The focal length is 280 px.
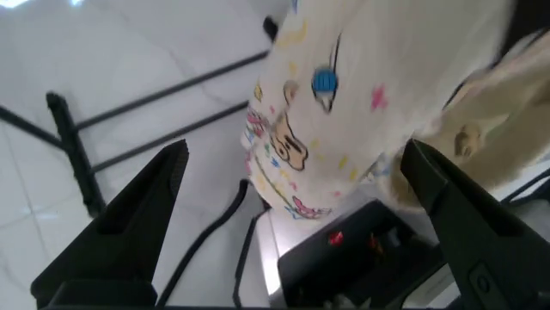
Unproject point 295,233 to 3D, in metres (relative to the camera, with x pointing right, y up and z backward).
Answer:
(0.044, -0.155, -0.556)

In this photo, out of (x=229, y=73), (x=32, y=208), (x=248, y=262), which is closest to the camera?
(x=248, y=262)

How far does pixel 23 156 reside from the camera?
2.512 ft

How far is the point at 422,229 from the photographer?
59.7 cm

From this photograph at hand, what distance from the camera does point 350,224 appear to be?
1.887ft

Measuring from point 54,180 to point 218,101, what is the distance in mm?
512

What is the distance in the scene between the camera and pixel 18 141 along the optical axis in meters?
0.773

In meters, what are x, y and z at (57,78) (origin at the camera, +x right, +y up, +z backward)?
(-0.661, 0.233, -0.852)

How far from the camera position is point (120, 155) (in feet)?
2.691

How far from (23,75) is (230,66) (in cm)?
62.1

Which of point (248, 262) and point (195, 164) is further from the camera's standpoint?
point (195, 164)

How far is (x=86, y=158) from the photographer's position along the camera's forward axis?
78.8 centimetres

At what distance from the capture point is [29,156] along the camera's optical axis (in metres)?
0.768

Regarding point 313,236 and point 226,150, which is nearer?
point 313,236

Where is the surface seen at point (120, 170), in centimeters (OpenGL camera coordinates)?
(-43.8, -4.6, -80.6)

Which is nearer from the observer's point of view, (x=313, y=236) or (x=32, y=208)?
(x=313, y=236)

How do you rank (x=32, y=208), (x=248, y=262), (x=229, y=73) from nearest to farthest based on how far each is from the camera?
(x=248, y=262), (x=32, y=208), (x=229, y=73)

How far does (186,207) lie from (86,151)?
1.089 ft

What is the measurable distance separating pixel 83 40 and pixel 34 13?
16.8 centimetres

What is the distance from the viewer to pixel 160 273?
748 mm

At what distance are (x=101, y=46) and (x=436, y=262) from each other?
3.453 feet

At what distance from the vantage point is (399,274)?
1.211ft

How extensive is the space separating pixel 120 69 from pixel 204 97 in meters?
0.282
